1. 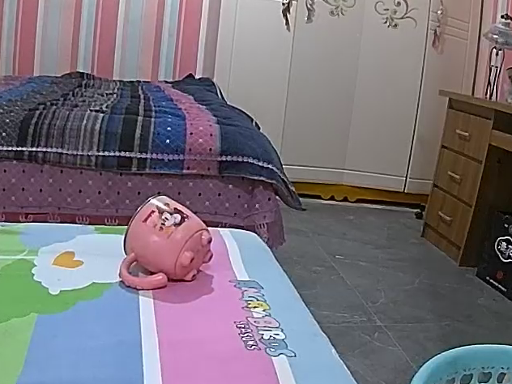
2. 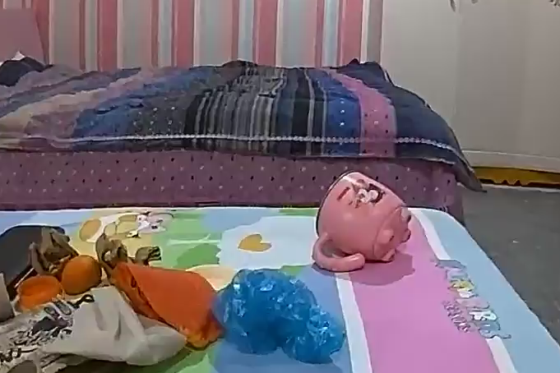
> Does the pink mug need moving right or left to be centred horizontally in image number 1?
Right.
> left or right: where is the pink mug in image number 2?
Right.
